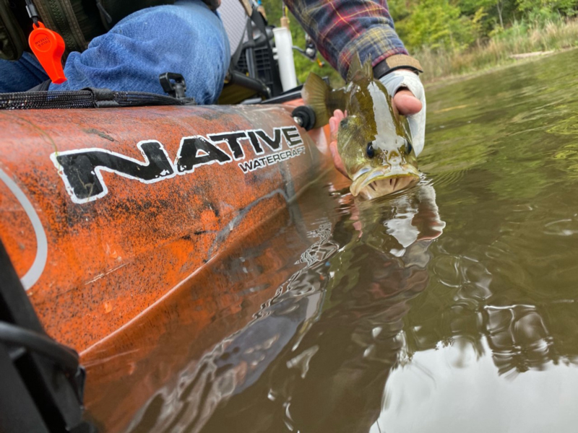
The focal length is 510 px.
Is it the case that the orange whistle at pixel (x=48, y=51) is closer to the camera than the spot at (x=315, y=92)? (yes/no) yes
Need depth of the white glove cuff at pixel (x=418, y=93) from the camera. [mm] approximately 612 mm
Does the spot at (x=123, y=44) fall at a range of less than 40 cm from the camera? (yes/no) no
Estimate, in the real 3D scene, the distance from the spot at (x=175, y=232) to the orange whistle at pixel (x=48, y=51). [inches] approximately 9.0 in
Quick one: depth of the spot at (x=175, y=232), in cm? approximately 38.8 cm
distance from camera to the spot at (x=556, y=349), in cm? approximately 26.0 cm
